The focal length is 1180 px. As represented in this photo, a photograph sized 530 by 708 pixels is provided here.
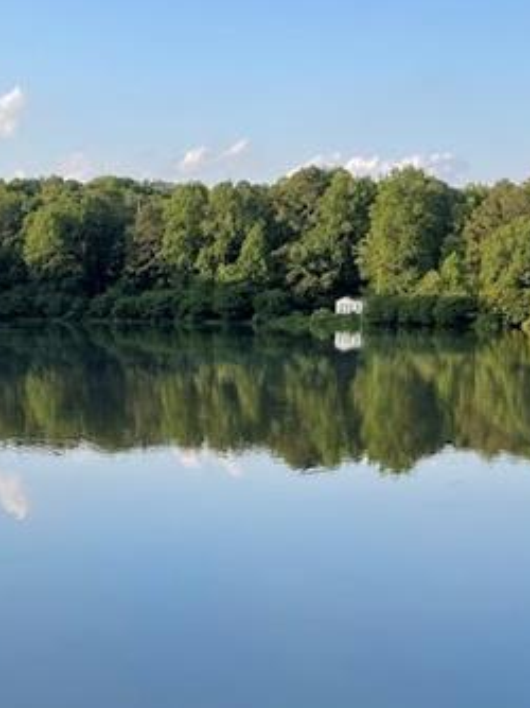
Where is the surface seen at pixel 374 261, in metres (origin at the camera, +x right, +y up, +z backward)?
(7.20, 6.02, -81.40)

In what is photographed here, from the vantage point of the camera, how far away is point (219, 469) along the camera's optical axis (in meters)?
20.0

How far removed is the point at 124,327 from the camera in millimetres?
76711

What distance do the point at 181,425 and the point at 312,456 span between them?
4.97m

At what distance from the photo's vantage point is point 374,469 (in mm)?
20563

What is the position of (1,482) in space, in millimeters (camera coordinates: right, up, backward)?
(-4078, -1968, -17817)

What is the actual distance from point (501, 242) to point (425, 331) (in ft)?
23.7

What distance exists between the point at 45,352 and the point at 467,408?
22799 mm

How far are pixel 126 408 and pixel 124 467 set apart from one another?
30.8 feet

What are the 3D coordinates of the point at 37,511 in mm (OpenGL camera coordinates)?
(-3063, -2114, -15509)

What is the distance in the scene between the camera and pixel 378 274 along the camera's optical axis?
8074 cm

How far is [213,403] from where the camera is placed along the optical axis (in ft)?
100

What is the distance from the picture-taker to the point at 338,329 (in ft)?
243

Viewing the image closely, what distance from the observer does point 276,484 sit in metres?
18.6

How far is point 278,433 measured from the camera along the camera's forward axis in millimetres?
24988

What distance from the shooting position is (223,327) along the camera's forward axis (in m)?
77.7

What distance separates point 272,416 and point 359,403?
386 cm
